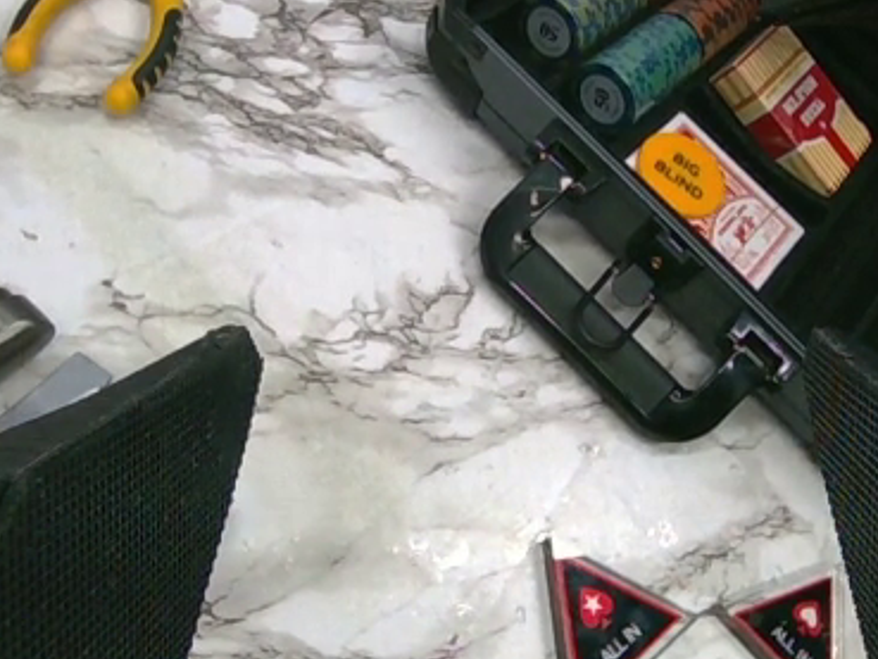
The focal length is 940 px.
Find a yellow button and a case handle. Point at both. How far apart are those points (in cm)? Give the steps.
Yellow button: at (676, 165), depth ≈ 46.7 cm
Case handle: at (672, 410), depth ≈ 40.7 cm
Gap in the image plane ≈ 11.1 cm
Depth gap = 46.7 - 40.7 = 6.0 cm
Distance = √(gap in the image plane² + depth gap²) = √(11.1² + 6.0²) = 12.6 cm
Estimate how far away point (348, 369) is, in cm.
37.3
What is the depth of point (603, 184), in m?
0.43
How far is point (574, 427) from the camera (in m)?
0.40
